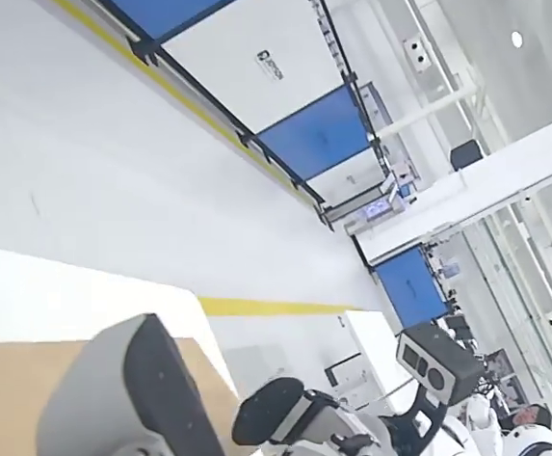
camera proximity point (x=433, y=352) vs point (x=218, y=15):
point (x=433, y=352)
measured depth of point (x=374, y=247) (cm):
611.7
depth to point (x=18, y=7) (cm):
211.4
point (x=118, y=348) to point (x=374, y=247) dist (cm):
616.5
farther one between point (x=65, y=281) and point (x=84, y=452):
point (x=65, y=281)
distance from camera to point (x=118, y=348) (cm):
9.8
